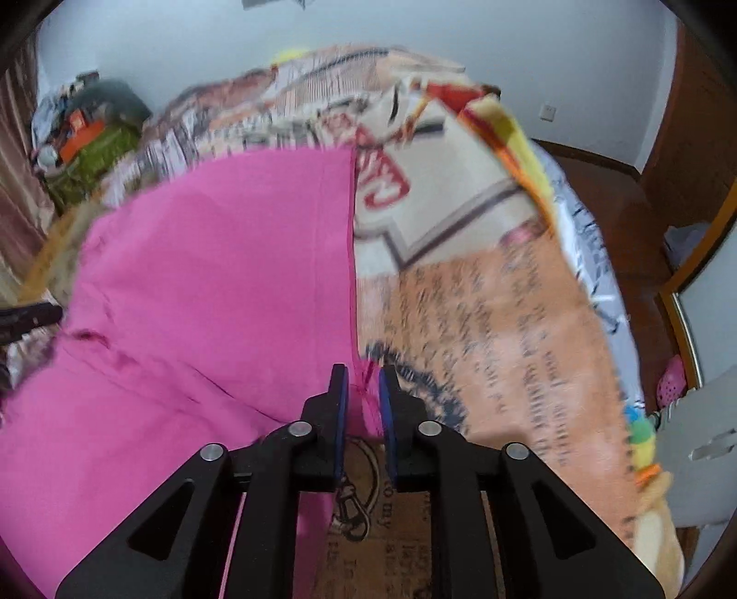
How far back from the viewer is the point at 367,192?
0.22 meters

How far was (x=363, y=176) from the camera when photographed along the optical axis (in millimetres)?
230

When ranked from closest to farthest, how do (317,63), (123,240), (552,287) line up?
(552,287), (123,240), (317,63)

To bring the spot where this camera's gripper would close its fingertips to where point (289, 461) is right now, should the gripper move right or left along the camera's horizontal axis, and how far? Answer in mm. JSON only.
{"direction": "left", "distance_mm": 20}

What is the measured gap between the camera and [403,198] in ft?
0.67

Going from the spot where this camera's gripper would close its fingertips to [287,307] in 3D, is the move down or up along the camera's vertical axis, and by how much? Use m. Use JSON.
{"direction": "up", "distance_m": 0.035}

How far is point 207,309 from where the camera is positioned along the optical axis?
18.2 cm

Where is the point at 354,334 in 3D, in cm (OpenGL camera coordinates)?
(-0.3, -1.8, -18.2)

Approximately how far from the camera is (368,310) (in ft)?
0.62

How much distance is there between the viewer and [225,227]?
0.674 ft

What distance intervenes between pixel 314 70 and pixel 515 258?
0.51 meters

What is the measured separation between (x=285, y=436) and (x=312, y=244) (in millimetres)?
159

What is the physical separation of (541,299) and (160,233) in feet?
0.94

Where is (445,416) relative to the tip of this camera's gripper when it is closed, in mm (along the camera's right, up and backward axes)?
(45, -23, -11)

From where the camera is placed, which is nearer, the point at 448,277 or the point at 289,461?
the point at 289,461

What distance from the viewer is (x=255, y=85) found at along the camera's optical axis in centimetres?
44.2

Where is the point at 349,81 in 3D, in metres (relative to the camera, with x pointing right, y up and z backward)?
(-0.017, 0.359, -0.352)

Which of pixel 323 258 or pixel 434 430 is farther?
pixel 323 258

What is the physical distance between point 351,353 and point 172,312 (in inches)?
5.43

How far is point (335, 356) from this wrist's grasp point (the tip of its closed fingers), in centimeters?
4.9

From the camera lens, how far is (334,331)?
18.3 cm

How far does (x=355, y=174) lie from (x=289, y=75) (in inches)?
16.81

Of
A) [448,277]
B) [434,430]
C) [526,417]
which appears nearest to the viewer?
[434,430]

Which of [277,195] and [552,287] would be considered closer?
[552,287]

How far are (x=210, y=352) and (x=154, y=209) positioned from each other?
0.517 ft

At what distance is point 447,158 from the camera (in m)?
0.18

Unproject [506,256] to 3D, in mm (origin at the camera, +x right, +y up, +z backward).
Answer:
(89, 30, -156)
